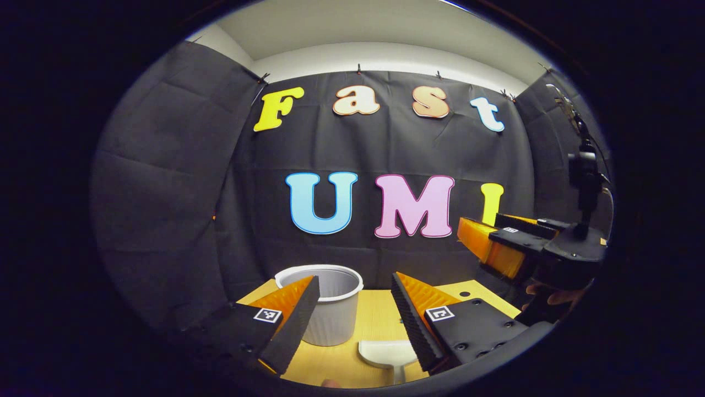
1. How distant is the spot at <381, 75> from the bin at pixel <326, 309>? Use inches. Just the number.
43.1
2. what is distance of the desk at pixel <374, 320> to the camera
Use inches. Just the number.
19.3
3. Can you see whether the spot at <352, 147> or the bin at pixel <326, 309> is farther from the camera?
spot at <352, 147>
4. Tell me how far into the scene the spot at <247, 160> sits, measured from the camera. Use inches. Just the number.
30.6
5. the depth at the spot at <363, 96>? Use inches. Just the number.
27.0
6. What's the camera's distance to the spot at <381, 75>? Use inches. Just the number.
26.9
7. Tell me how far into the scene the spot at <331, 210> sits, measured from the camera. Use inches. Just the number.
27.4
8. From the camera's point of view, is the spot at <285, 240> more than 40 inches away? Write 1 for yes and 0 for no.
0
